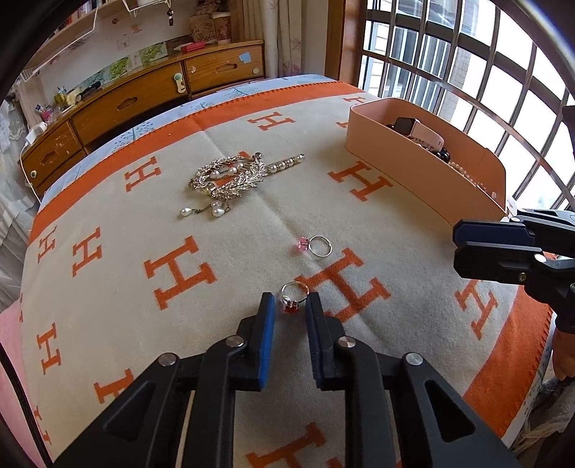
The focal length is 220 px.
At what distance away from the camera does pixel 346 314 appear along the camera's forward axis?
0.125 m

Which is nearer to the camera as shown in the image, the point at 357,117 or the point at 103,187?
the point at 357,117

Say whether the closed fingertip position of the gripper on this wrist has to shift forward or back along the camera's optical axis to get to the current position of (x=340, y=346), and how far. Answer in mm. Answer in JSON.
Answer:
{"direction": "back", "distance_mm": 57}

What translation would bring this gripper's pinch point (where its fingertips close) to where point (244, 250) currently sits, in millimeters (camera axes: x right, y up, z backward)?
(-28, 31, -20)

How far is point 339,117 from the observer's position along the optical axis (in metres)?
0.263

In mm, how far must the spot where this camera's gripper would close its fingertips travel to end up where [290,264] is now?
26

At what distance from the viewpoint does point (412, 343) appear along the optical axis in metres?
0.112

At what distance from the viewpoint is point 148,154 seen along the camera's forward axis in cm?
22.9

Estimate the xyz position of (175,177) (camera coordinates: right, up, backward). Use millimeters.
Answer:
(-112, 68, -197)

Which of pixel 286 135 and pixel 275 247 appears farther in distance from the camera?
pixel 286 135

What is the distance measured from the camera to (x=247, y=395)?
100mm

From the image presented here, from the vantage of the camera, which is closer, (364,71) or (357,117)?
(357,117)

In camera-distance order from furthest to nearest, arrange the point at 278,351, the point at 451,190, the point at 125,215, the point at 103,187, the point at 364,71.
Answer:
the point at 364,71 > the point at 103,187 > the point at 125,215 > the point at 451,190 > the point at 278,351

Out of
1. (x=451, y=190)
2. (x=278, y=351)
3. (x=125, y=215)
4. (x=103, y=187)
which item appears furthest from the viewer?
(x=103, y=187)

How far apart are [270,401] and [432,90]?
841 mm

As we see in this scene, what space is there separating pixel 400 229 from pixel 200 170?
0.187m

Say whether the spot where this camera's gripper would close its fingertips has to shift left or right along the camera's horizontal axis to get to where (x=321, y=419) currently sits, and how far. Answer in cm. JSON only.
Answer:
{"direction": "right", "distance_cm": 1.9}

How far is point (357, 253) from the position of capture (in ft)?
0.485

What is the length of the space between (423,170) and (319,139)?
0.120 meters

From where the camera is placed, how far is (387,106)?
22.4 cm

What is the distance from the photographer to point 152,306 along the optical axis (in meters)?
0.127

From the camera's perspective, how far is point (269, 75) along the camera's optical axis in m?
0.758

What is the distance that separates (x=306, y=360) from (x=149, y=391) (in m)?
0.085

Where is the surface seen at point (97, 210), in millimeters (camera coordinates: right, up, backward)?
(-212, 38, -179)

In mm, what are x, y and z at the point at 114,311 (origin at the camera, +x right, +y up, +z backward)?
(-128, -50, -122)

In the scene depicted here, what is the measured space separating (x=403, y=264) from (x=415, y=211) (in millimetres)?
59

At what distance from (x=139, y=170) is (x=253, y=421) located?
0.270 metres
